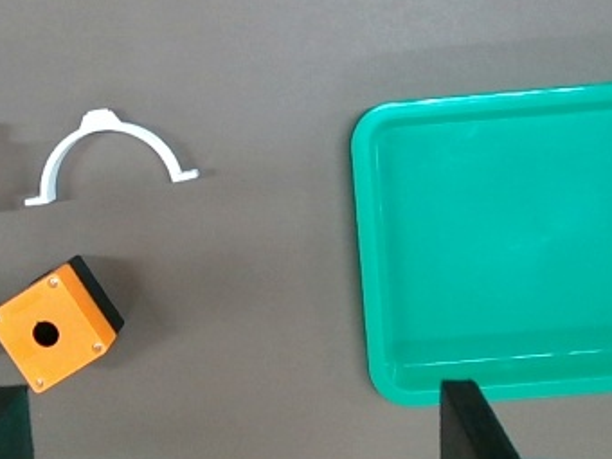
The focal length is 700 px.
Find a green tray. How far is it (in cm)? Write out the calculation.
Pixel: (558, 236)
Edges: (549, 89), (572, 392)
Size in pixels = √((572 − 549)² + (392 − 89)²) = 304 px
True size ≈ 26.2 cm
Depth = focal length × true size ÷ size in pixels = 700 × 26.2 ÷ 304 = 60.3 cm
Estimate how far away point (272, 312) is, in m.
0.624
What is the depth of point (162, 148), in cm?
59.9
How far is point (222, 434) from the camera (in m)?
0.635
